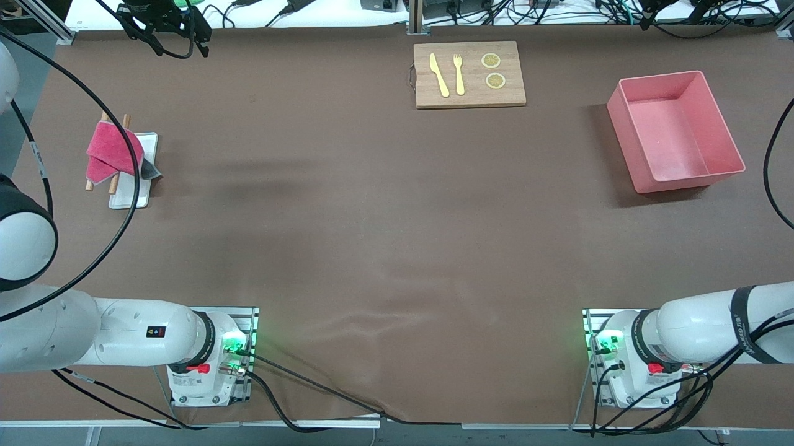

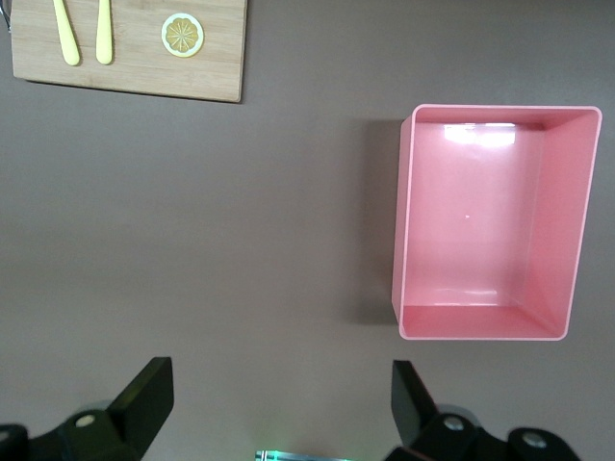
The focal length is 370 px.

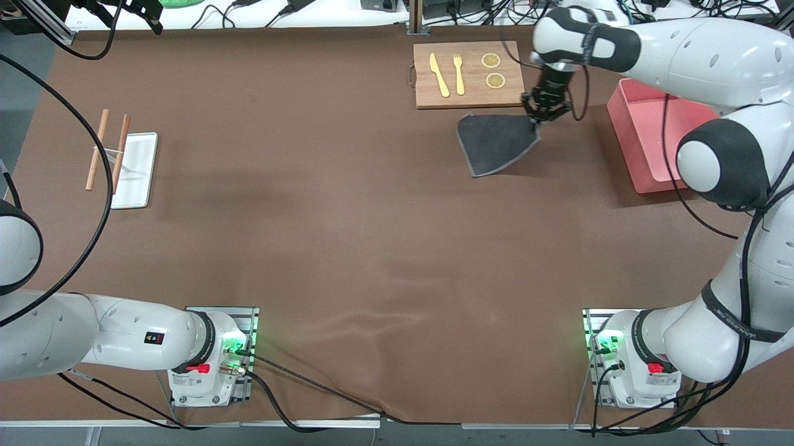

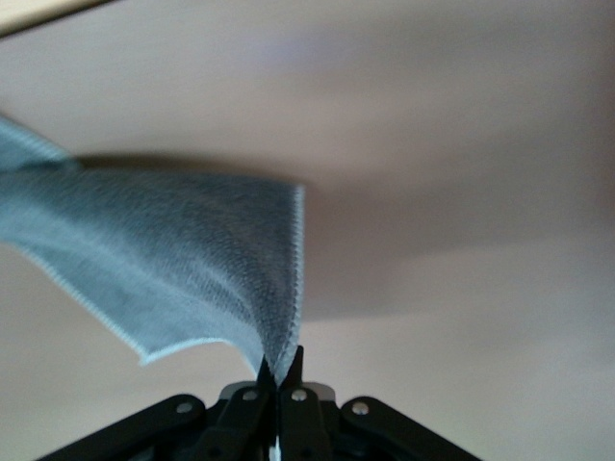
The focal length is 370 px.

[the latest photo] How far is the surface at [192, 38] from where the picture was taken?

18.7 centimetres

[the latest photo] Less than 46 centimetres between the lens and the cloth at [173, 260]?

Yes

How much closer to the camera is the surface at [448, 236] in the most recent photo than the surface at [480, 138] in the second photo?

32.5 centimetres

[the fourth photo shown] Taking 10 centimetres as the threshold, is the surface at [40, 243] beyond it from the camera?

Yes

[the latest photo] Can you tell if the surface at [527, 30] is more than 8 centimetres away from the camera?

Yes

